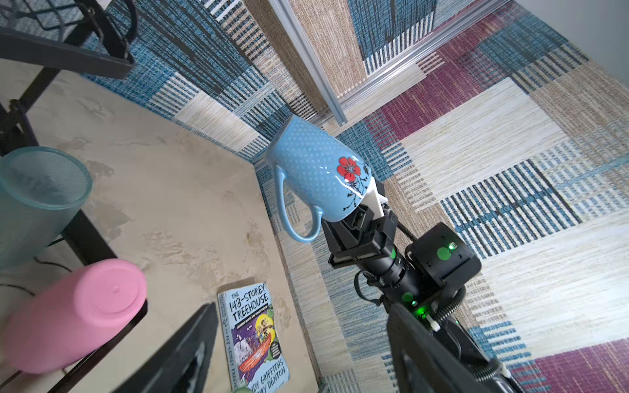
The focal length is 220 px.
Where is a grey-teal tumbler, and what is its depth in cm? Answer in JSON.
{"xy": [44, 177], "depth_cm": 18.9}
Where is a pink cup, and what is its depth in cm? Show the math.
Pixel: (79, 313)
Endpoints: (53, 285), (96, 348)
Span in pixels = √((96 − 53)² + (348 − 285)²) = 76 px
True span ≈ 6.5 cm
Depth = focal length × true span / span in pixels = 220 × 6.5 / 76 = 18.8 cm
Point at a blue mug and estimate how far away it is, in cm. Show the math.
Pixel: (326, 174)
Endpoints: (267, 151), (349, 214)
Span in pixels = √((349 − 267)² + (214 − 151)²) = 103 px
True span ≈ 10.5 cm
Depth = focal length × true span / span in pixels = 220 × 10.5 / 103 = 22.4 cm
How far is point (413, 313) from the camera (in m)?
0.274
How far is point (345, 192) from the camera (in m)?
0.228
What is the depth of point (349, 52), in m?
0.616
